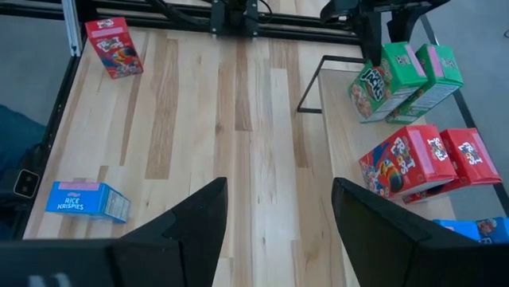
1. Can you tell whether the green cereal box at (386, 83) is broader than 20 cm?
No
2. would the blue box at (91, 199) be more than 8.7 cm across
No
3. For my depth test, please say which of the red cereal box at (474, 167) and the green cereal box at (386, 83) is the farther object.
The green cereal box
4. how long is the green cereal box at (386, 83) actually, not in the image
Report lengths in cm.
Roughly 12.4 cm
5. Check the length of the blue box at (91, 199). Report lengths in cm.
Roughly 12.5 cm
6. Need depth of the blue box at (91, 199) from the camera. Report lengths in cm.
Roughly 36.6 cm
